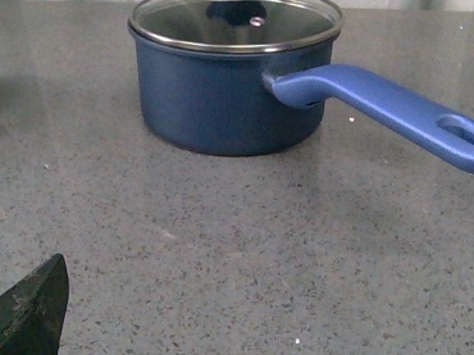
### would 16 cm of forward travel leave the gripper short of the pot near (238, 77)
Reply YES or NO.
YES

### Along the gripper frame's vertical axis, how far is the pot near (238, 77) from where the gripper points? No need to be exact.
down: 6 cm

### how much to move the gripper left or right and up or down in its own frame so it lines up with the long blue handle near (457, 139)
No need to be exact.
right: 9 cm / down: 4 cm

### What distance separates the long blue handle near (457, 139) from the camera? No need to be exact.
22 cm

